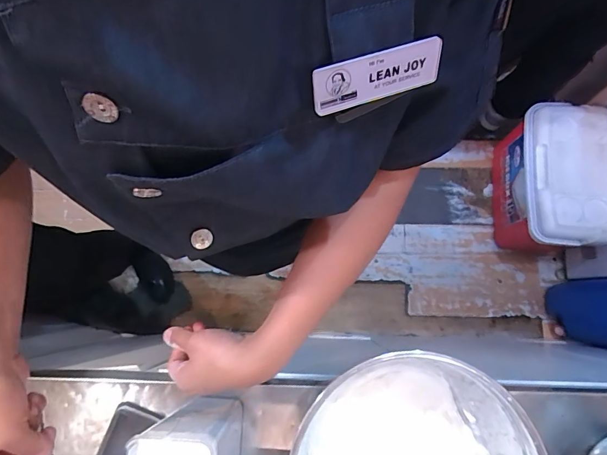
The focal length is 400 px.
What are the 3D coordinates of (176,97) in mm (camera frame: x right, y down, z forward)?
(-62, -64, 197)

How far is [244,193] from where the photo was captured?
24.8 cm

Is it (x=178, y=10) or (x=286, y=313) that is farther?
(x=286, y=313)

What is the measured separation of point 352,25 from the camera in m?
0.205

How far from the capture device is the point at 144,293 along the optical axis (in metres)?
1.315

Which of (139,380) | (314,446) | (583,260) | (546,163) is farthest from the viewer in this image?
(583,260)

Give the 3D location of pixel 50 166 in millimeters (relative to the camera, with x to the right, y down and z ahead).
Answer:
(-163, -40, 261)

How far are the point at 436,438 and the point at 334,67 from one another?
472 millimetres

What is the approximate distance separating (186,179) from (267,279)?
3.919ft

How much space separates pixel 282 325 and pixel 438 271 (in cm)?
107.5

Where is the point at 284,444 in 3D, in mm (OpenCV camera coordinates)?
(-25, 284, 533)

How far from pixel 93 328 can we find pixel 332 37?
128.2cm

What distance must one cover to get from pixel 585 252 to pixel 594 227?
15.9 cm

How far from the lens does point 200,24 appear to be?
177mm

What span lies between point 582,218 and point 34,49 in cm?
121.6

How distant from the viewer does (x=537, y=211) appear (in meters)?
1.059

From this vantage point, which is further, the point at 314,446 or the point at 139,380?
the point at 139,380

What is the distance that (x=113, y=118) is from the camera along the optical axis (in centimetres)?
21.5

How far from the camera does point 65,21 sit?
0.568 ft

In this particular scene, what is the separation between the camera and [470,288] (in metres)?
1.297

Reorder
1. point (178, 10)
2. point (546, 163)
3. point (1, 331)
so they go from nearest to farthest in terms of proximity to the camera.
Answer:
point (178, 10)
point (1, 331)
point (546, 163)

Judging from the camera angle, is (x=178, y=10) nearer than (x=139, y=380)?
Yes

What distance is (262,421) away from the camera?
21.50 inches
